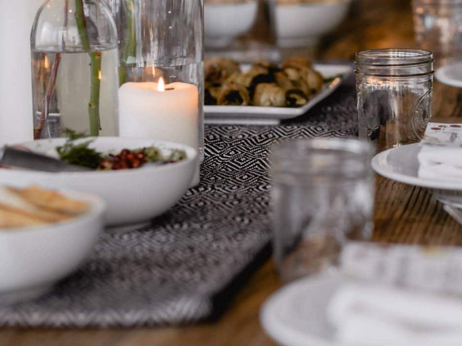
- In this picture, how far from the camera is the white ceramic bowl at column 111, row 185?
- 1.40 m
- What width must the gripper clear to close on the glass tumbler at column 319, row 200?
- 0.08 m
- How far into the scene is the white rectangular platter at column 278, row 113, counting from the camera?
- 1.83 m
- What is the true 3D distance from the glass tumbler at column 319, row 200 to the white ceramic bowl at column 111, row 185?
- 0.18 m
